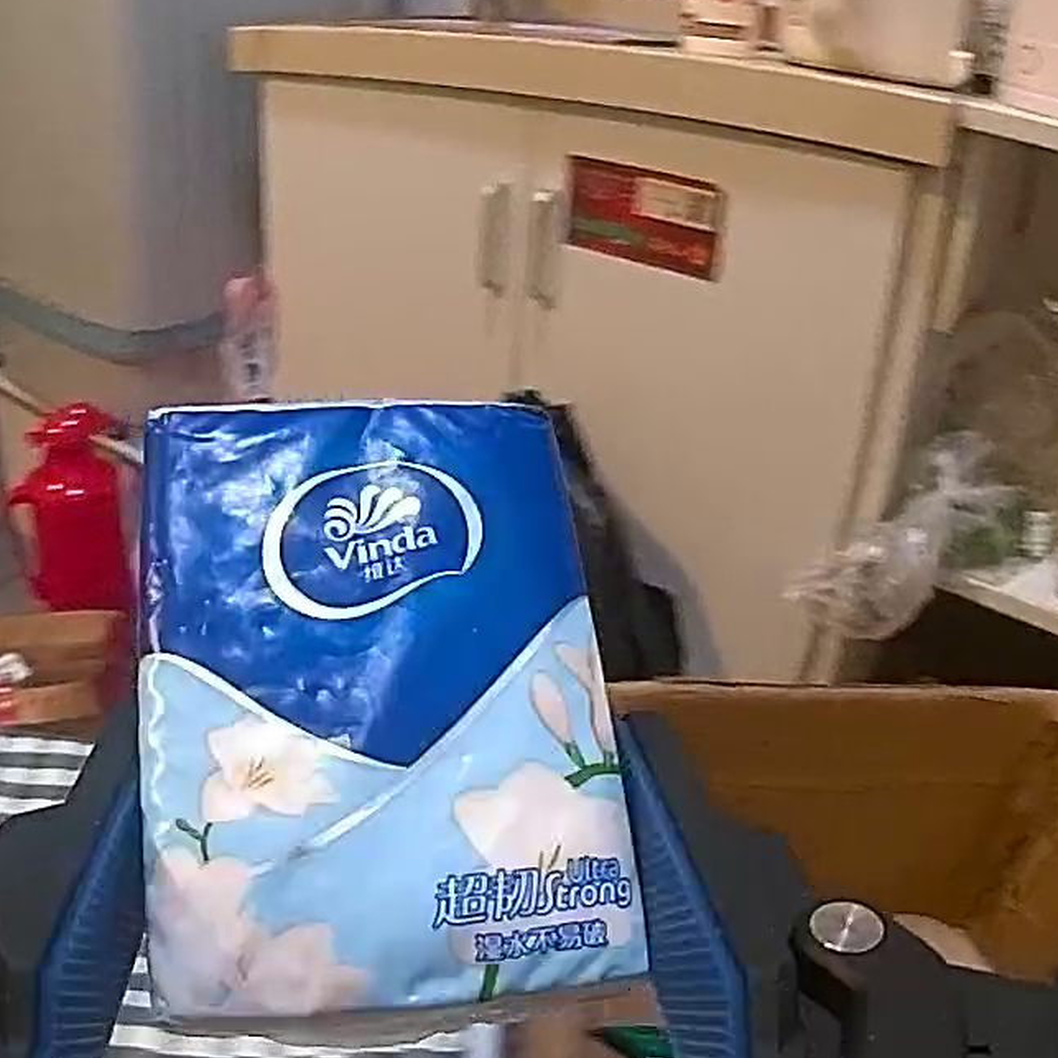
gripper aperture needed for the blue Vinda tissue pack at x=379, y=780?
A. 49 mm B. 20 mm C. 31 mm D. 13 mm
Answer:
A.
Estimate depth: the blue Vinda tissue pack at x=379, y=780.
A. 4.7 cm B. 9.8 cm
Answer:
B.
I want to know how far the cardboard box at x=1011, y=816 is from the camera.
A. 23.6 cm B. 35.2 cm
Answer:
B.
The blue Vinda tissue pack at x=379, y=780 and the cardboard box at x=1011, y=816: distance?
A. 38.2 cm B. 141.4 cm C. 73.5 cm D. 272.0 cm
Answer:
A.
